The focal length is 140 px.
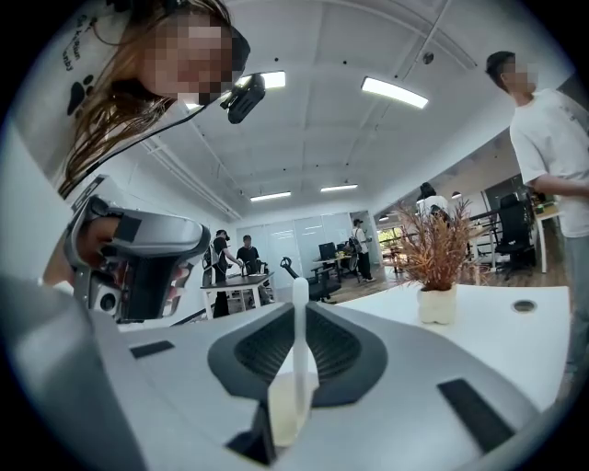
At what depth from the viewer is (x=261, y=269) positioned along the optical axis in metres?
2.513

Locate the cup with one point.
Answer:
(288,413)

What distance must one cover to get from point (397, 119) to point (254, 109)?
326.3cm

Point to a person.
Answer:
(552, 139)

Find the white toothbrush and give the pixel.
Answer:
(298, 323)

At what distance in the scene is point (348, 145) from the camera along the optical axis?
3.426 meters

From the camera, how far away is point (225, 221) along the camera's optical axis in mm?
4674

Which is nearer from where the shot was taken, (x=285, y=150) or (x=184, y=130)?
(x=184, y=130)

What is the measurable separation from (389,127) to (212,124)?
416.9 centimetres

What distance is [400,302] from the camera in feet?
1.314

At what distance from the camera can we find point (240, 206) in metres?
5.031

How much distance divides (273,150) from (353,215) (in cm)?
378.9

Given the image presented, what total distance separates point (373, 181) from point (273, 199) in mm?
3853

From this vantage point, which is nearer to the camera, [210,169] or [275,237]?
[210,169]

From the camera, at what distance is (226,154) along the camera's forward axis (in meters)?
3.078

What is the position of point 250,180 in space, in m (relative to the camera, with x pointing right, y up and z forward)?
(-1.484, 1.715, 4.257)

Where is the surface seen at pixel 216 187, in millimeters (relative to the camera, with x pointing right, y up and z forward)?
(-2455, 1423, 3837)

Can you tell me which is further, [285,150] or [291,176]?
[291,176]

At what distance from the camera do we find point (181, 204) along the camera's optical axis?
8.574 feet

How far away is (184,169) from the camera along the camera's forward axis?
199.7 centimetres
